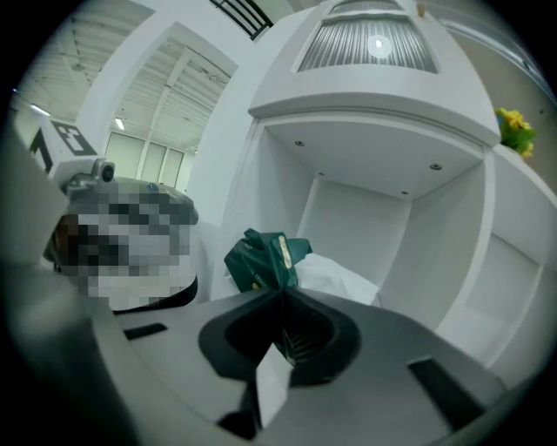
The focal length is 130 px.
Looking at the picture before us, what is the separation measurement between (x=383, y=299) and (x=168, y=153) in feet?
22.271

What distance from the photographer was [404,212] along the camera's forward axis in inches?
9.29

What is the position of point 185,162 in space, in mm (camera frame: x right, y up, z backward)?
(-4052, 2514, -4593)

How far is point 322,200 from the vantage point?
34.7 centimetres

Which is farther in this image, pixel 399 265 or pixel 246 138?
pixel 399 265

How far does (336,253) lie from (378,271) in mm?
113

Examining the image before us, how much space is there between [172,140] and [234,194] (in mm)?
5801

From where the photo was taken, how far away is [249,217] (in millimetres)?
197

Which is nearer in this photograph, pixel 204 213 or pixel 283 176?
pixel 283 176

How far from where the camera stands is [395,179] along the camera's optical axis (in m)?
0.171

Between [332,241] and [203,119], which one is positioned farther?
[203,119]

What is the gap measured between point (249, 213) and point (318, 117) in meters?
0.156

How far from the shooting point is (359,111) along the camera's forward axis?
0.095m

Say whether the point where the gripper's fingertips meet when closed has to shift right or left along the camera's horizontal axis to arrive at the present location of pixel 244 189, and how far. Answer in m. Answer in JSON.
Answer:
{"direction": "left", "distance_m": 0.044}

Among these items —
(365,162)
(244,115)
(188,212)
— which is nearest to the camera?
(365,162)

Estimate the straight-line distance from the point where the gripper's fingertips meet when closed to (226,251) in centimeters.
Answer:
10.8

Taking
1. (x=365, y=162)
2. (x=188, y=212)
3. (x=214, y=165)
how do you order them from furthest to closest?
(x=214, y=165), (x=188, y=212), (x=365, y=162)

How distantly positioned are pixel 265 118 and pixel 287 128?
41 millimetres

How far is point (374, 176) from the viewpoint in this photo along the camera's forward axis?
0.655 ft

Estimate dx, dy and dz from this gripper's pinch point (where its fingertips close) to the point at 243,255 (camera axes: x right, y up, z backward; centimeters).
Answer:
(-3.8, 1.3, -4.2)

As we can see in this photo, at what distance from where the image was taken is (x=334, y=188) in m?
0.329

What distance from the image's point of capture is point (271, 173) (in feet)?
0.666

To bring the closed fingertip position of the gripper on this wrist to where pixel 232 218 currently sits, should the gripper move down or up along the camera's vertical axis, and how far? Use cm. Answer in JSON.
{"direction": "up", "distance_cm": 5.8}

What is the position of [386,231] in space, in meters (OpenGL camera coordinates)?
(0.246, -0.022, -0.258)

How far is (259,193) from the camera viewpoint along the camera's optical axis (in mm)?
198

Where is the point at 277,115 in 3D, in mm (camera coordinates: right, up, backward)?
(-6, 142, -148)

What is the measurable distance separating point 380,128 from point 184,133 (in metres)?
4.986
